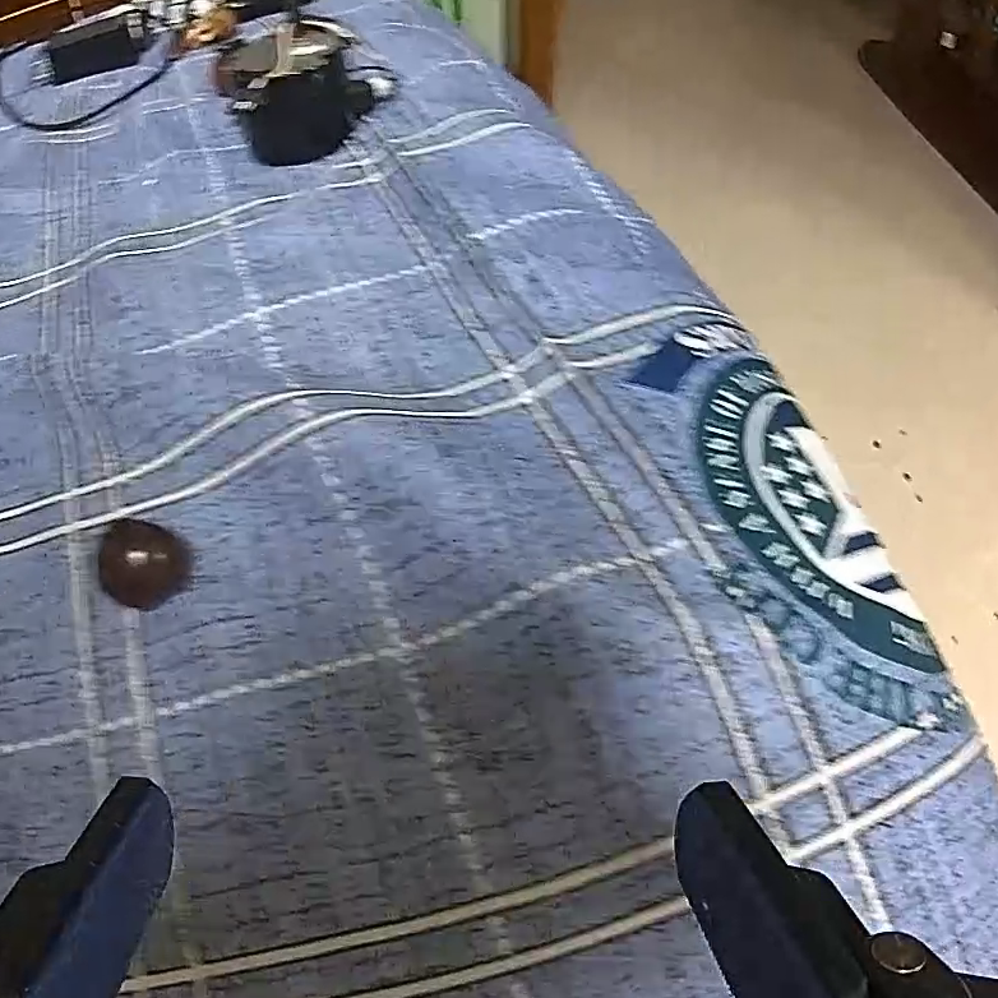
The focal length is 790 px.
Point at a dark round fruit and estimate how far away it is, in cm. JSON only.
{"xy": [146, 563], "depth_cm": 20.9}
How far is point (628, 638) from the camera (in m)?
0.187
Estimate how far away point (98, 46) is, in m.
0.434
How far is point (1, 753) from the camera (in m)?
0.197
